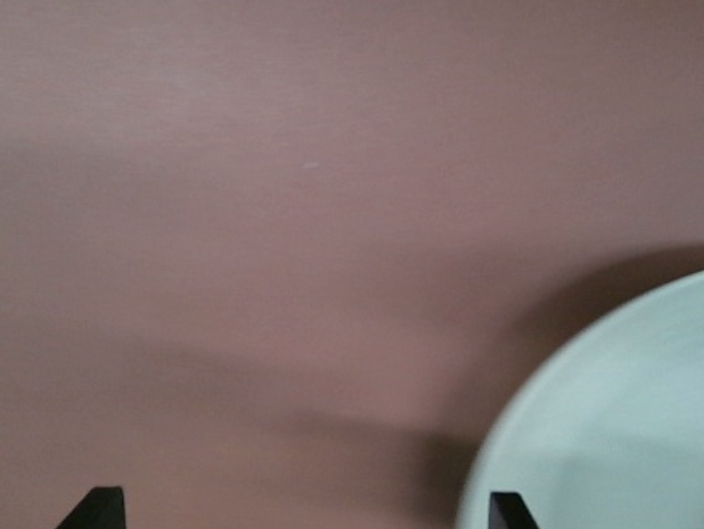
Is the mint green plate seen at <671, 422> found on the right side of the jaws from the camera's view?

yes

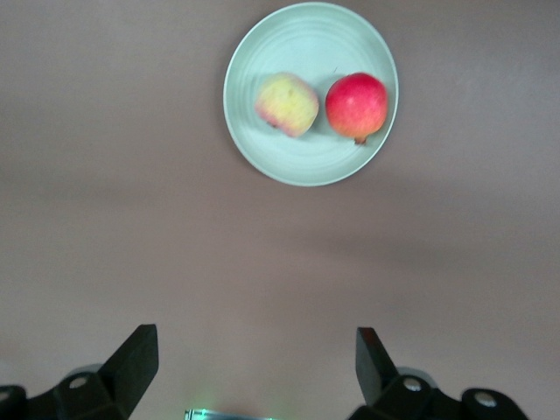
Is the red fruit seen at <356, 107> found on the right side of the jaws from the camera's view?

yes

